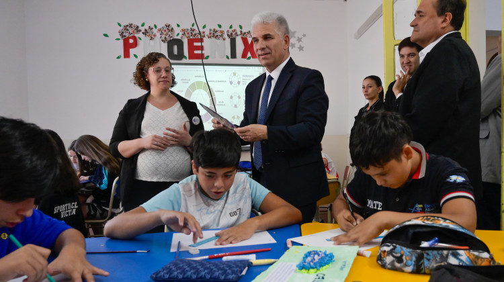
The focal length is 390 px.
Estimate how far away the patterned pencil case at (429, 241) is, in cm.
92.9
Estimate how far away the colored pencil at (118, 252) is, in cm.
120.5
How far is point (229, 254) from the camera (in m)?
1.11
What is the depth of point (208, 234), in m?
1.29
